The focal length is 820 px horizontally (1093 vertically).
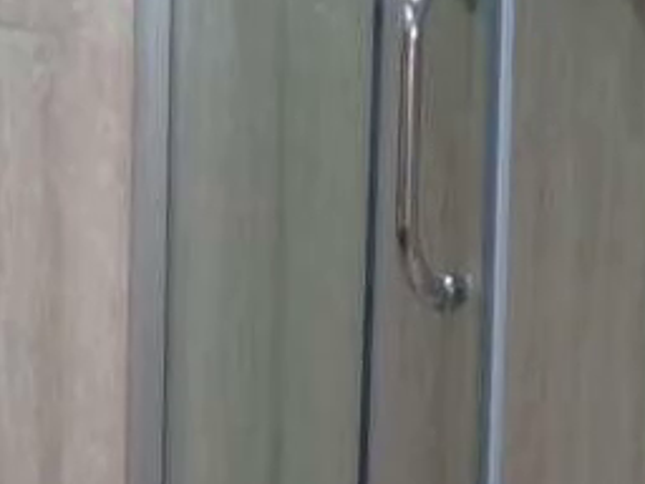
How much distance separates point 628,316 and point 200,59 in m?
0.753

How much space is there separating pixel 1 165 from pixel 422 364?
0.477m

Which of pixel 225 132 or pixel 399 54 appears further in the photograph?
pixel 225 132

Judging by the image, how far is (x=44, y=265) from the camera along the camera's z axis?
81.2cm

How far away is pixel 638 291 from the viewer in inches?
50.09

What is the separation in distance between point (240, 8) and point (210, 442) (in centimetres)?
30.7

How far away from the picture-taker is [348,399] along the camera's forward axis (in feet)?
1.816

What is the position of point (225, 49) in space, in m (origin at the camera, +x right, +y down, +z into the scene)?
(-0.088, -0.127, 0.746)

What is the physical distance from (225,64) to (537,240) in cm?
57.9

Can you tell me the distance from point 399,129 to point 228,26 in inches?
11.42

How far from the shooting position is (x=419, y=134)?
49.9cm

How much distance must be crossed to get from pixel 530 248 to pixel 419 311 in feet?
2.195

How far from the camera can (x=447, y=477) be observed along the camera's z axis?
1.680ft

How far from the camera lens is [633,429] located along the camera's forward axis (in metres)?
1.271

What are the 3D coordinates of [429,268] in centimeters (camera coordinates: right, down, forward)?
(6.3, 1.3, 50.8)

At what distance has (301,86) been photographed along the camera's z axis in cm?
62.7

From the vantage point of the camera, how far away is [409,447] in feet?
1.719

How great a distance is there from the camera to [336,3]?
23.21 inches

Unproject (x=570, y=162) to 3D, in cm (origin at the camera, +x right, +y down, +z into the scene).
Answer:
(34.1, -7.9, 120.1)
